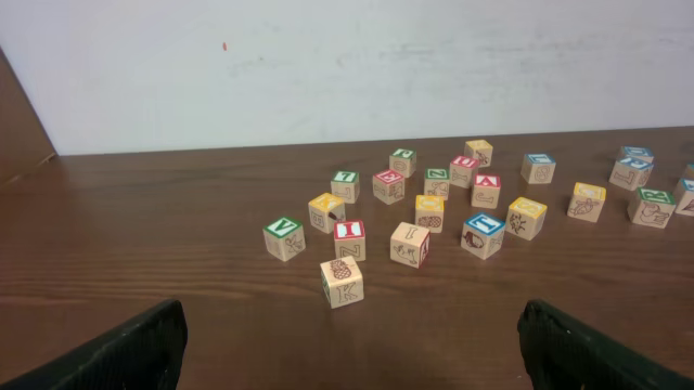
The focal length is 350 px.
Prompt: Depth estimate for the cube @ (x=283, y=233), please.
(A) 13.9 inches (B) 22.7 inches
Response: (A) 13.9 inches

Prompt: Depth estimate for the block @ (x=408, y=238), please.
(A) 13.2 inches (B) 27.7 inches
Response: (A) 13.2 inches

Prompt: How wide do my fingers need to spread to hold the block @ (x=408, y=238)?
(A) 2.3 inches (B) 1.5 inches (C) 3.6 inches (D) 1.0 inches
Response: (B) 1.5 inches

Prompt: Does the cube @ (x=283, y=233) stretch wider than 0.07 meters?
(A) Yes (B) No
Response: (B) No

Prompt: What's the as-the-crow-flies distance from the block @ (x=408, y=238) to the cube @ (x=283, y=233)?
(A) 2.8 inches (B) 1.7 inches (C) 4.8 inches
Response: (C) 4.8 inches

